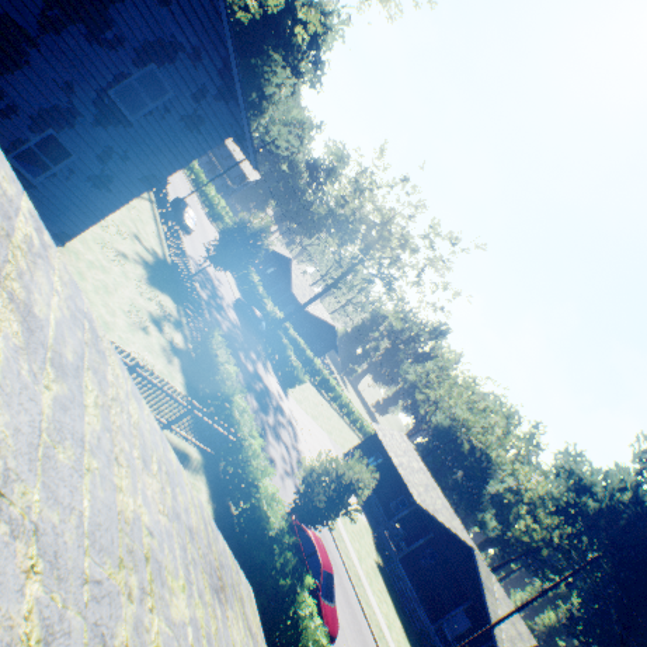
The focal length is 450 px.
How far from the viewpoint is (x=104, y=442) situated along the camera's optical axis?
2.27 m

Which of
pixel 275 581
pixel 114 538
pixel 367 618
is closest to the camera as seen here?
pixel 114 538

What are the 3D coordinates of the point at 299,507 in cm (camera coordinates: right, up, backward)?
(-102, -742, -1926)

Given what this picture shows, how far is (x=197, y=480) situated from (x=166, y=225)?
22.7 metres

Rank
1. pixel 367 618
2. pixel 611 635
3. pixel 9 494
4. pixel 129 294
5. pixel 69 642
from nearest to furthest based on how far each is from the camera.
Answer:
pixel 9 494
pixel 69 642
pixel 129 294
pixel 367 618
pixel 611 635

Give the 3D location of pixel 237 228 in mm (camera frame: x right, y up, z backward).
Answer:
(-6223, 6995, -31742)

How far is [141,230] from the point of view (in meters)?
28.4

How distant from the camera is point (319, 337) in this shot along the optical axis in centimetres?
6877

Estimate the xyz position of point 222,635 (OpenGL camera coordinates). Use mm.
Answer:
(-776, -2341, -3654)

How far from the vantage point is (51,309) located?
6.84 feet

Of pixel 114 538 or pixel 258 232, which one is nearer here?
pixel 114 538

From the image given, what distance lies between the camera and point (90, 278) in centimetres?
1803

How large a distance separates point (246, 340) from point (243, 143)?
2517 cm

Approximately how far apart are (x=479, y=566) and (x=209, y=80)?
37.5 m

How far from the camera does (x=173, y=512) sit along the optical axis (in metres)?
3.28

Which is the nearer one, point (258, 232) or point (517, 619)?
point (258, 232)

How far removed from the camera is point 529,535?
79.0 m

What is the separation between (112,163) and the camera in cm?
1367

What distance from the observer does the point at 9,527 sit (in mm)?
1272

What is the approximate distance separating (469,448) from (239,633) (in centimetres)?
7200

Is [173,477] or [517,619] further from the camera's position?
[517,619]

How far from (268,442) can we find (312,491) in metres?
8.17

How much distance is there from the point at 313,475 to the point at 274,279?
53.0 metres
